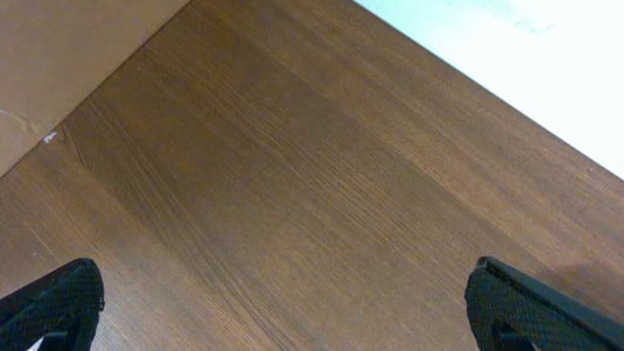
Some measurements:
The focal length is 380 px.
Measured left/right from the fingertips, the brown cardboard sheet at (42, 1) sits 26.0 centimeters to the left.
Pointing the TCP at the brown cardboard sheet means moving it in the image up.
Moving straight along its axis, the tool tip reaches the level of the brown cardboard sheet after 34.4 centimeters.
